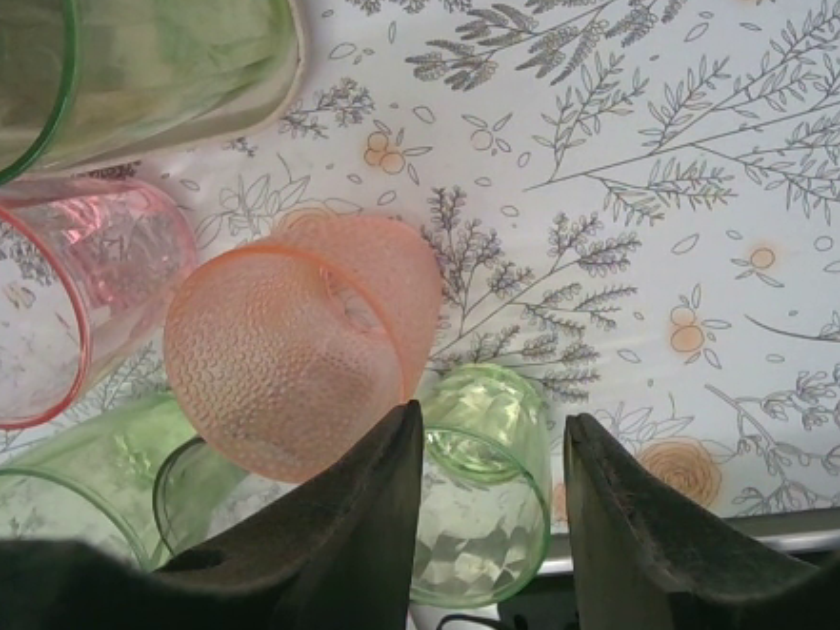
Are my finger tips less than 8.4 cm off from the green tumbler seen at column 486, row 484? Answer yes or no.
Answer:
No.
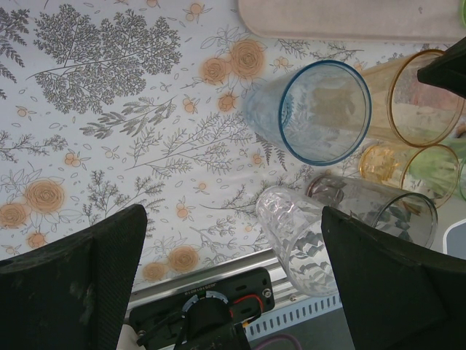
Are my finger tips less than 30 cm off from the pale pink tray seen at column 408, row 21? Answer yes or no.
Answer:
No.
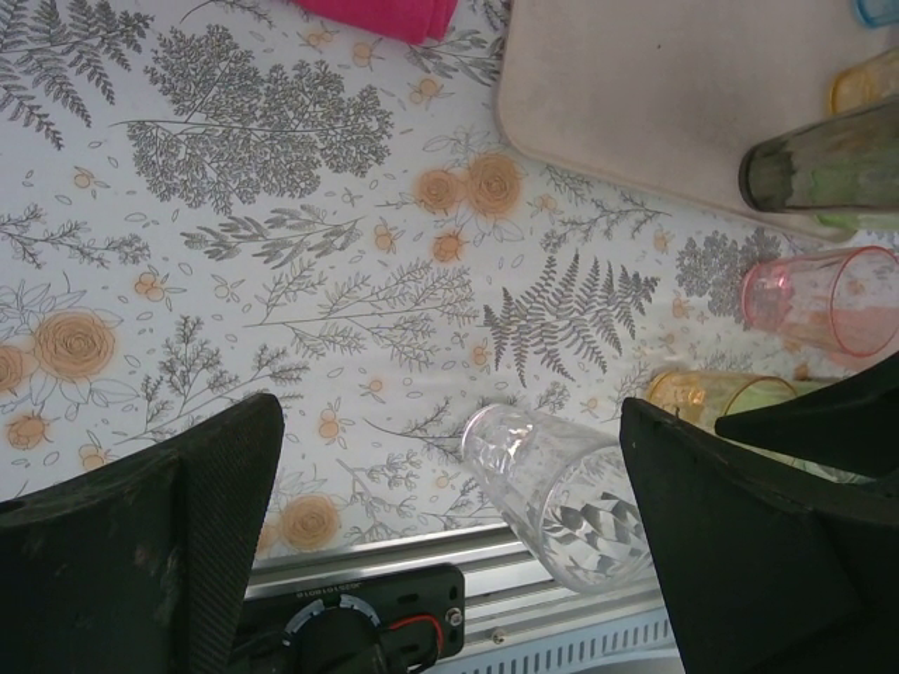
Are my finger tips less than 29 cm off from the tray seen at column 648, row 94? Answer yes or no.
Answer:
No.
